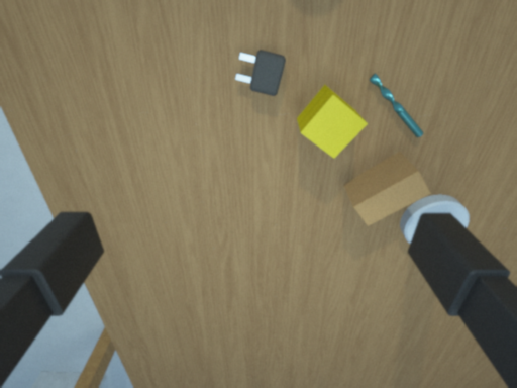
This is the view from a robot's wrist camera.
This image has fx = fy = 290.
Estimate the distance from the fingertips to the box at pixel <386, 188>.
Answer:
29.6 centimeters
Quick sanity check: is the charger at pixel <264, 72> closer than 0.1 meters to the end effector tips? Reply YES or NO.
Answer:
NO
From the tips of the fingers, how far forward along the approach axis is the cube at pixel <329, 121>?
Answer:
23.0 centimeters
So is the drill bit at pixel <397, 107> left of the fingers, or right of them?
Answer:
Right
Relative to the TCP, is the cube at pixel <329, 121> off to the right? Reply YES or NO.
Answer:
YES
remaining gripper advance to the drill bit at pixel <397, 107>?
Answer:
27.1 centimeters
